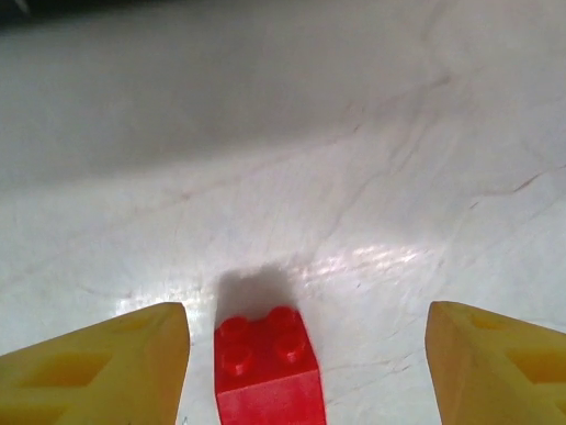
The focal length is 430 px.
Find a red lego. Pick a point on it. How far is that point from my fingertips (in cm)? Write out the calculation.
Where the fingertips would meet: at (306, 325), depth: about 9.3 cm
Red lego: at (269, 365), depth: about 12.9 cm
Ahead = object depth - fingertip depth = 12.9 - 9.3 = 3.6 cm
Right of the fingertips: about -1.1 cm
Down from the fingertips: about 2.6 cm
Straight-line distance = sqrt(ahead^2 + right^2 + down^2) = sqrt(3.6^2 + (-1.1)^2 + 2.6^2) = 4.6 cm
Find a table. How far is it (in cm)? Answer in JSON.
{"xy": [485, 118], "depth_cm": 15.5}
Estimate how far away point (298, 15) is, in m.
0.13
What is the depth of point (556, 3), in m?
0.15
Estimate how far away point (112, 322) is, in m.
0.08
